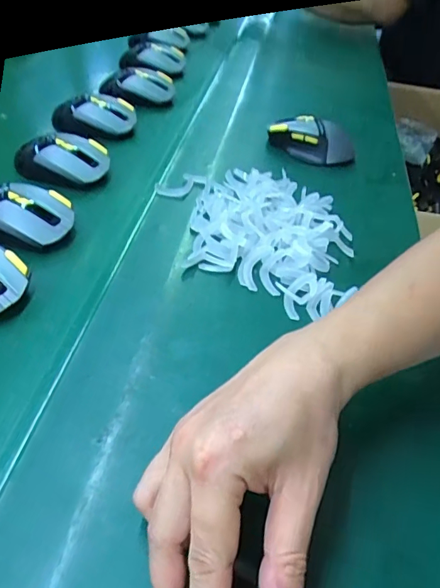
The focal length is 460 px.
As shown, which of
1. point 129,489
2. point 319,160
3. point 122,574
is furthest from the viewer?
point 319,160

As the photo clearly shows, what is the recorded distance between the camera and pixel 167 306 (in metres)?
0.41

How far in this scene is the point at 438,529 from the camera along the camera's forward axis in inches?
11.59

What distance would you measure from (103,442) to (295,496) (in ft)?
0.46

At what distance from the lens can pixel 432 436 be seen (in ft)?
1.06

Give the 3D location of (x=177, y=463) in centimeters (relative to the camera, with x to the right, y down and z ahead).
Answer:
(-2.2, 8.7, 23.8)

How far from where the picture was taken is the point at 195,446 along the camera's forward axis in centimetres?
22.9

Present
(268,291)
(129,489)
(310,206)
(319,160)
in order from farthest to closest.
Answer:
1. (319,160)
2. (310,206)
3. (268,291)
4. (129,489)

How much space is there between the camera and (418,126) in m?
1.03

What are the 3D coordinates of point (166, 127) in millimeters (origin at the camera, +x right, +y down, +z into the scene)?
(-84, -263, 728)

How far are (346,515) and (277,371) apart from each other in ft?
0.35

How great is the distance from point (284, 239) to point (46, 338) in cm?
24.1

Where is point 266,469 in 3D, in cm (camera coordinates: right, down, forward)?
(2.3, 8.6, 22.6)

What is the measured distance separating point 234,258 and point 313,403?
0.23m

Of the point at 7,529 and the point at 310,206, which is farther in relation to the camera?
the point at 310,206

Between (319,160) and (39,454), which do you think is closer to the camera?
(39,454)

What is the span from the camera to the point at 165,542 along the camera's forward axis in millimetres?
228

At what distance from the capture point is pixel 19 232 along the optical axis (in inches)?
17.74

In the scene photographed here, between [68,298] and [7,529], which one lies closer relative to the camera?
[7,529]

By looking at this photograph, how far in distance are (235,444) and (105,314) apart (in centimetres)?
22.1

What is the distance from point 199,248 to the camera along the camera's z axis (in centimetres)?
45.5

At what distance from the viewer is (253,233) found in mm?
469

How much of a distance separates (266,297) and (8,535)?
267mm
